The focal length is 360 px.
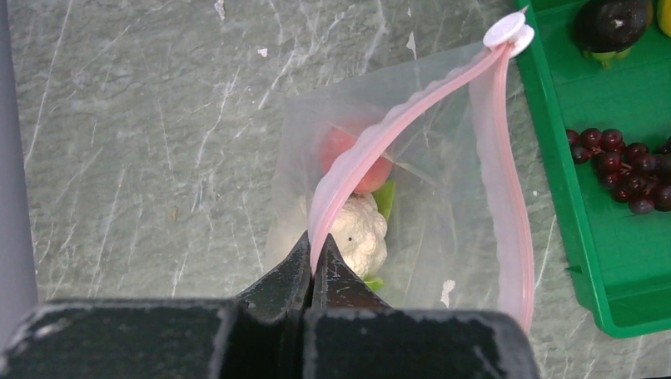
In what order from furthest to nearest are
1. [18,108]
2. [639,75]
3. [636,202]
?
[18,108]
[639,75]
[636,202]

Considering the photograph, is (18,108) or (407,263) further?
(18,108)

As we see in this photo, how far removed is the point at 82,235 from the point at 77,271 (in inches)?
1.78

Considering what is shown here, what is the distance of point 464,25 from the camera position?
1.396 feet

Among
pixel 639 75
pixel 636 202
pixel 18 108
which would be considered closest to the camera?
pixel 636 202

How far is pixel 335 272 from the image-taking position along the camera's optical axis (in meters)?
0.098

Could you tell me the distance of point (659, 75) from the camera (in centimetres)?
40.8

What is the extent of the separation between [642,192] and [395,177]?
0.254 m

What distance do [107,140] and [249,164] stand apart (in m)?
0.184

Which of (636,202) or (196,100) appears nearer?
(636,202)

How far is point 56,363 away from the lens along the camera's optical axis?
0.030 meters

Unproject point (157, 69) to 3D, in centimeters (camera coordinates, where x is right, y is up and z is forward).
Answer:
(-22.1, 14.9, 44.5)

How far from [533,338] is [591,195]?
0.583 ft

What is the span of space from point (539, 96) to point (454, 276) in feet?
0.718

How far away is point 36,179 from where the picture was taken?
450mm

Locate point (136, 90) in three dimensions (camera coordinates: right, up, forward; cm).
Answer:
(-24.8, 12.4, 44.6)

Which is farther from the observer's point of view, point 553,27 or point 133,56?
point 133,56

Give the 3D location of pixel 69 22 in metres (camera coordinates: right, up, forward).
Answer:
(-0.337, 0.213, 0.453)

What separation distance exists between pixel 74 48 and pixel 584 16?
0.597 meters

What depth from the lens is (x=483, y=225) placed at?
1.395ft

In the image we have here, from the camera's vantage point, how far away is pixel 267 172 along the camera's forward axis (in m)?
0.433

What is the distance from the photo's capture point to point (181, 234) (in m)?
0.437

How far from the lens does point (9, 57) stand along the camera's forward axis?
18.15 inches
